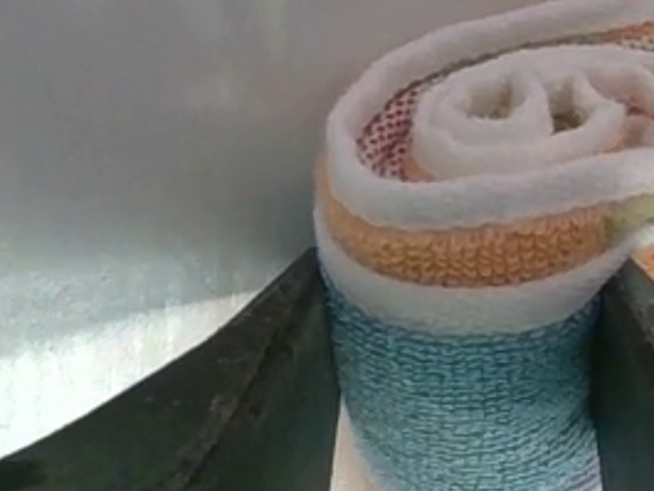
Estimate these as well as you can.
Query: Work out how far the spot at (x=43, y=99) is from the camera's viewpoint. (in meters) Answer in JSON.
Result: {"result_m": 0.119}
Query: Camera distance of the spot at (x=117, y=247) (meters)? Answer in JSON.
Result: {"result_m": 0.137}
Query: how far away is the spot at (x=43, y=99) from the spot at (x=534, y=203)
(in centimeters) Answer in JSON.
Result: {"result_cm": 5.6}
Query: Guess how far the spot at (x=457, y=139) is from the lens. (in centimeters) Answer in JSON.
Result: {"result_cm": 13.3}
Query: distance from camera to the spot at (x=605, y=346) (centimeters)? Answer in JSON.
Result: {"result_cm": 12.3}
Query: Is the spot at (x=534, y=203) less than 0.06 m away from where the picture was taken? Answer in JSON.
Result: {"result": false}
